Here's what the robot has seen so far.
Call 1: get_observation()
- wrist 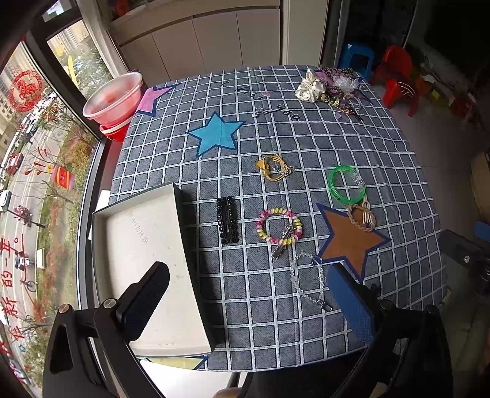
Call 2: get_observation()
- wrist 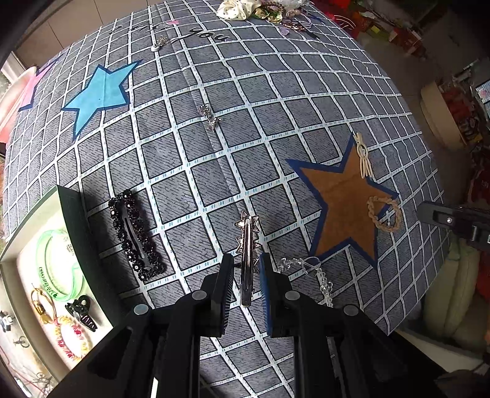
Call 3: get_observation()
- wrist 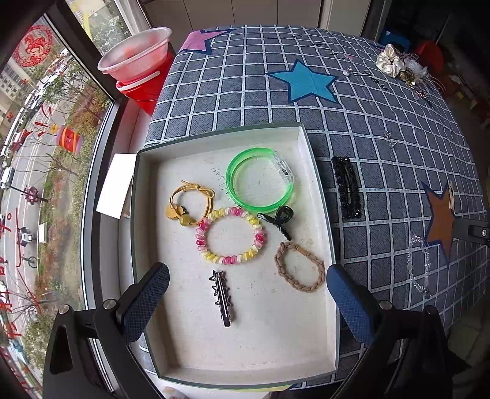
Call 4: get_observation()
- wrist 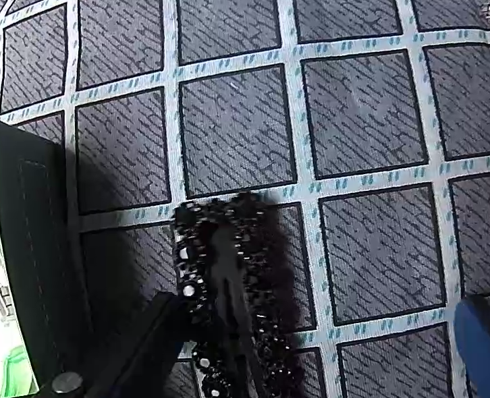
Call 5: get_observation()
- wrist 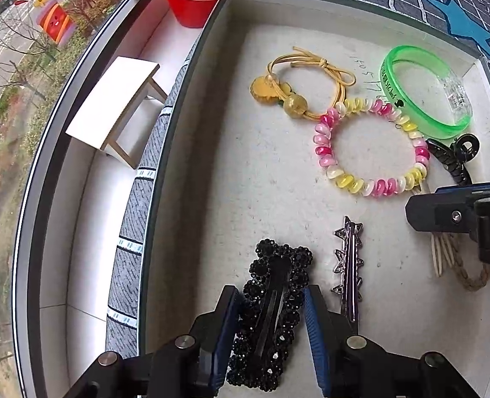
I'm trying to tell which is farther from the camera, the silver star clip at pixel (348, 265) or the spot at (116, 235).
spot at (116, 235)
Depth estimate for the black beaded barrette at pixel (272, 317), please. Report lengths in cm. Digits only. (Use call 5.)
11.5
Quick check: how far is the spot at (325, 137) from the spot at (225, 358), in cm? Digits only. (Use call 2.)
25.7
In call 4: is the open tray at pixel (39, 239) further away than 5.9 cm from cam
yep
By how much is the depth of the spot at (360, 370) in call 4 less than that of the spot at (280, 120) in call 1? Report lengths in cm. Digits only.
27.7
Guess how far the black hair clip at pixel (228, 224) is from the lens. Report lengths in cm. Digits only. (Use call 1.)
31.5
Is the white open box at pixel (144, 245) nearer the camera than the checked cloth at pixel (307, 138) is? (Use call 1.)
yep
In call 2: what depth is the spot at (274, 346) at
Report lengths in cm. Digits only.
14.7
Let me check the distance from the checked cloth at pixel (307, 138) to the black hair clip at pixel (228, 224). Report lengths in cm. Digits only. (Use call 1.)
24.5
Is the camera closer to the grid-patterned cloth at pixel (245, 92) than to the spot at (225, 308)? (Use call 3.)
nope
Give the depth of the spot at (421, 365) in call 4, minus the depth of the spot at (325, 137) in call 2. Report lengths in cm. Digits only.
-8.0
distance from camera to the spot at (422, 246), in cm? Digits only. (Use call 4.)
11.5
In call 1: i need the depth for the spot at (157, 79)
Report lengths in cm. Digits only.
112.7
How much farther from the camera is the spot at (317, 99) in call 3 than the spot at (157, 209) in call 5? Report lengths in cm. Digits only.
14.2
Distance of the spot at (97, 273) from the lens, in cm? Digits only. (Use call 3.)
63.0
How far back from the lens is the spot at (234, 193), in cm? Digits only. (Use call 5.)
13.9
